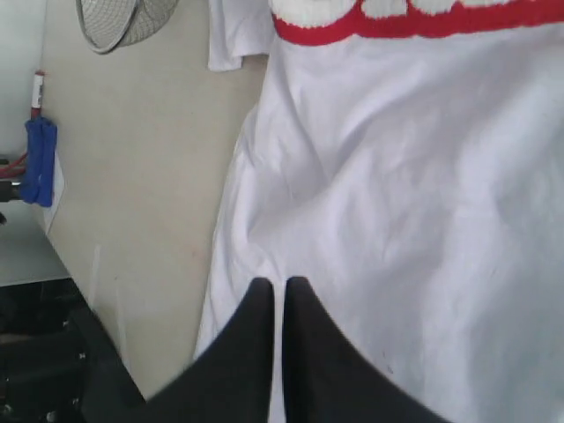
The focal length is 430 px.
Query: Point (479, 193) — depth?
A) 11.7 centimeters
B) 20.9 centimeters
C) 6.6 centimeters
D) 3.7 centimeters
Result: B) 20.9 centimeters
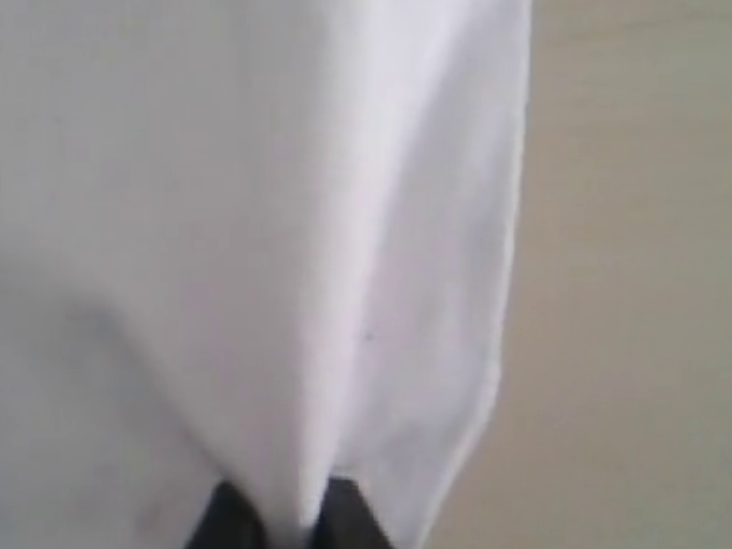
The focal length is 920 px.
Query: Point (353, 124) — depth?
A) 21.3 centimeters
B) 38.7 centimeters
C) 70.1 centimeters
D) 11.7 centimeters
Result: A) 21.3 centimeters
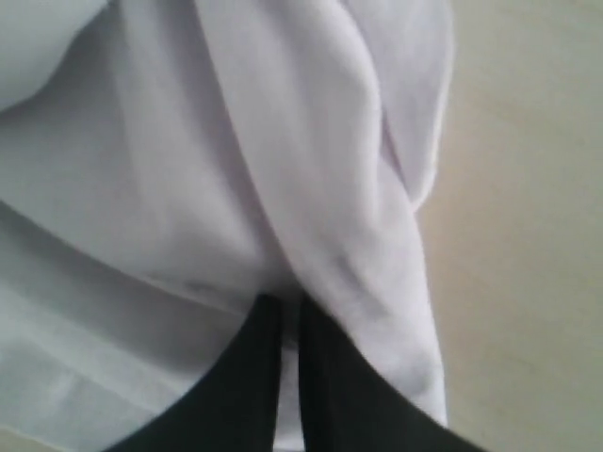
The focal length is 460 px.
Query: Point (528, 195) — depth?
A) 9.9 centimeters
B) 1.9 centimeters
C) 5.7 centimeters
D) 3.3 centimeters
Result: A) 9.9 centimeters
